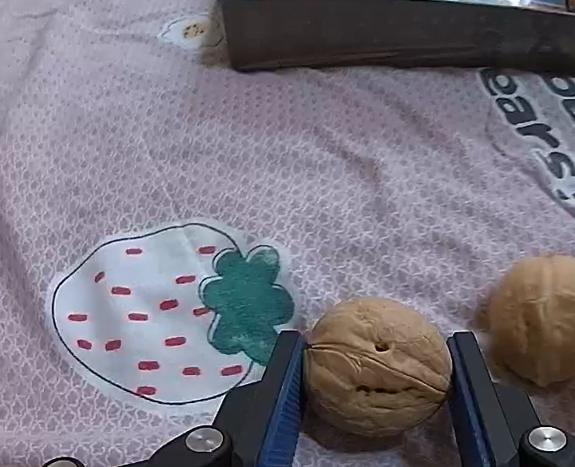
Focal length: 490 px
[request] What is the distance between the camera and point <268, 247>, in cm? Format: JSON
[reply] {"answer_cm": 15.0}
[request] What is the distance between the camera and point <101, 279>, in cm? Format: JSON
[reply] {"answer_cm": 14.7}
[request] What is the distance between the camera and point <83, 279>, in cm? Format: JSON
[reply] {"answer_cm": 14.7}
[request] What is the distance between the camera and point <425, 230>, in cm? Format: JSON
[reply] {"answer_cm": 15.0}
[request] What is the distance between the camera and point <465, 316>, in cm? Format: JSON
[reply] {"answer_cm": 13.1}
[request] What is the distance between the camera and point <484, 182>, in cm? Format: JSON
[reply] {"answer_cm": 16.1}
